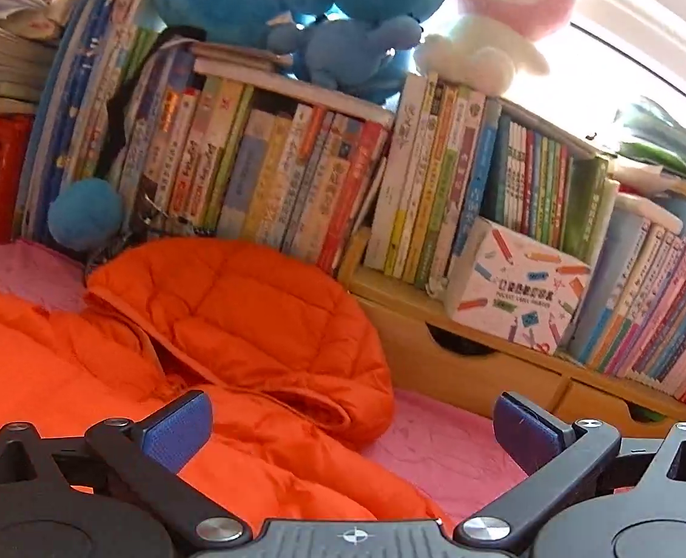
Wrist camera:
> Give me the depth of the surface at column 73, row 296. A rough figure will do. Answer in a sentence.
It's 37 centimeters away.
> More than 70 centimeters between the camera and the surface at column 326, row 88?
no
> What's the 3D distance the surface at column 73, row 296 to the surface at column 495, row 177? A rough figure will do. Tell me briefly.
Straight line: 43 centimeters.
